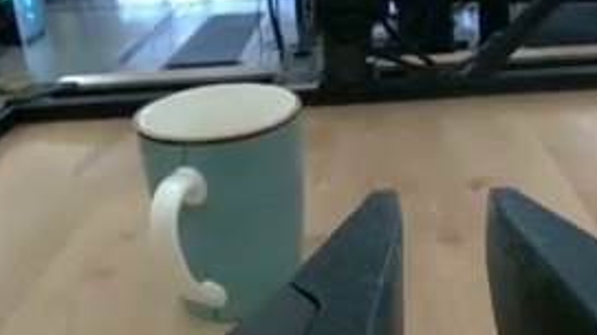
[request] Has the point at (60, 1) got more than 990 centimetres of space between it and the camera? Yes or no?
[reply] No
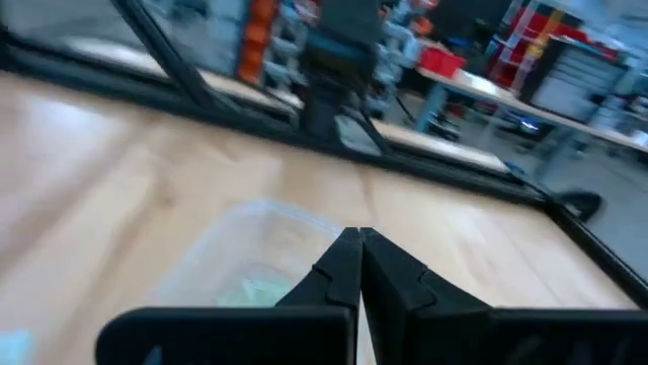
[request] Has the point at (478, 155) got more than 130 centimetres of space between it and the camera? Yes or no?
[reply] No
